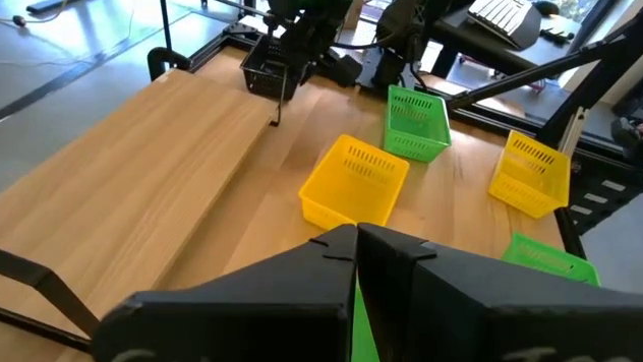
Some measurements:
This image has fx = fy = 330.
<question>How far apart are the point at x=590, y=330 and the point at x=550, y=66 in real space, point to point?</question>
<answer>78 centimetres</answer>
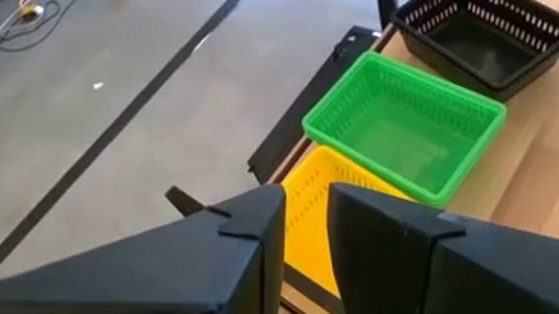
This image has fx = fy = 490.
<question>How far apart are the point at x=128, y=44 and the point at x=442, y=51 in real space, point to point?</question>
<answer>186 centimetres</answer>
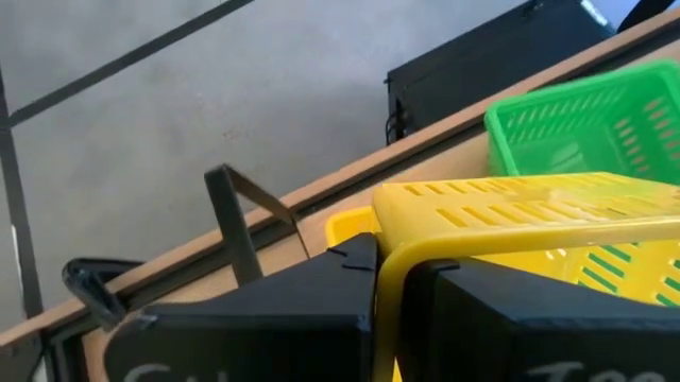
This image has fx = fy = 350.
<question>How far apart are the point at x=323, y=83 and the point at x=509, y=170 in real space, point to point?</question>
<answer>112 centimetres</answer>
